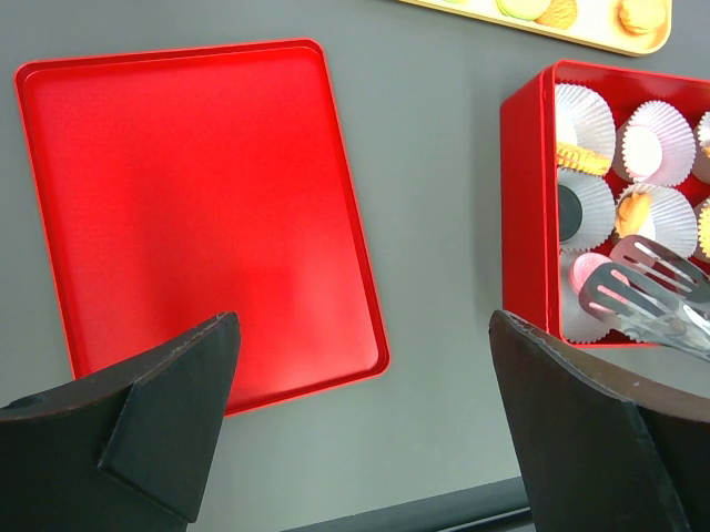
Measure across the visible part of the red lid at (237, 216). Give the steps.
Actual size ≈ 20.2 cm
Edge pixels: (50, 254), (353, 194)
Size in the image = √((353 − 50)² + (254 − 194)²) = 309 px
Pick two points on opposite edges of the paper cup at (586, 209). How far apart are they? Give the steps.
Actual size ≈ 6.0 cm
Edge pixels: (586, 174), (588, 250)
Size in the image = √((588 − 586)² + (250 − 174)²) = 76 px
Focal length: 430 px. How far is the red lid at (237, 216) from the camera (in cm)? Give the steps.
Depth = focal length × actual size ÷ size in the image = 430 × 20.2 ÷ 309 = 28.1 cm
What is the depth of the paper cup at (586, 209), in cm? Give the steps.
Depth = focal length × actual size ÷ size in the image = 430 × 6.0 ÷ 76 = 33.9 cm
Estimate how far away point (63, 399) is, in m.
0.075
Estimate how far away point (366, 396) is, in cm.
31.3
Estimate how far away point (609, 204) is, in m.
0.339
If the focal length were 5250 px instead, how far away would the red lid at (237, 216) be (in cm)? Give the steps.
Depth = focal length × actual size ÷ size in the image = 5250 × 20.2 ÷ 309 = 343.2 cm
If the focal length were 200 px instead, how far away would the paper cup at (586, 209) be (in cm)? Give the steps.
Depth = focal length × actual size ÷ size in the image = 200 × 6.0 ÷ 76 = 15.8 cm
